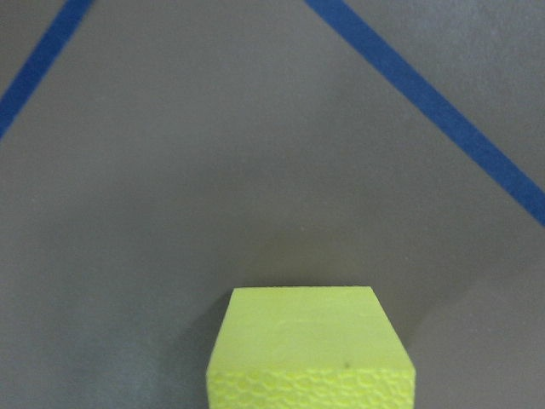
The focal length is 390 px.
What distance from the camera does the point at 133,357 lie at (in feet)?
0.625

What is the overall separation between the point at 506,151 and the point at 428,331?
87mm

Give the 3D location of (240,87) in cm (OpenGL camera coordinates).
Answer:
(-1.4, 4.9, -16.6)

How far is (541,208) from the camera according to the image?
168mm

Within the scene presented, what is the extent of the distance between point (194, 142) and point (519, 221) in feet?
0.475

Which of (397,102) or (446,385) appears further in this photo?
(446,385)

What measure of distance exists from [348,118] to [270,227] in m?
0.058

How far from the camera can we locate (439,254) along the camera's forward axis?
174 mm

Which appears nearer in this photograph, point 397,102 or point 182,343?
point 397,102

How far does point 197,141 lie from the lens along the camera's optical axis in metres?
0.172

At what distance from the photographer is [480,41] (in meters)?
0.157

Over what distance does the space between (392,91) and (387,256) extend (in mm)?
71

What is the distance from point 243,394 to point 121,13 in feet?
0.503

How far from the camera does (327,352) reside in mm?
118

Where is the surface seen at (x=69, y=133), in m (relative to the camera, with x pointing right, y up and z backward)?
(-0.090, 0.031, -0.174)

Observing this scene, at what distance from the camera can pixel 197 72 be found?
0.545 feet

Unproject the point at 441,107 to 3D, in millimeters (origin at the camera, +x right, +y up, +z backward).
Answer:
(70, 40, -163)

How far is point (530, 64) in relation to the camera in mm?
158

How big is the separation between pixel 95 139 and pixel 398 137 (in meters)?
0.132

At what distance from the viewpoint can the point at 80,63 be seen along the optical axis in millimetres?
168

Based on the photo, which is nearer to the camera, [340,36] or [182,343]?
[340,36]
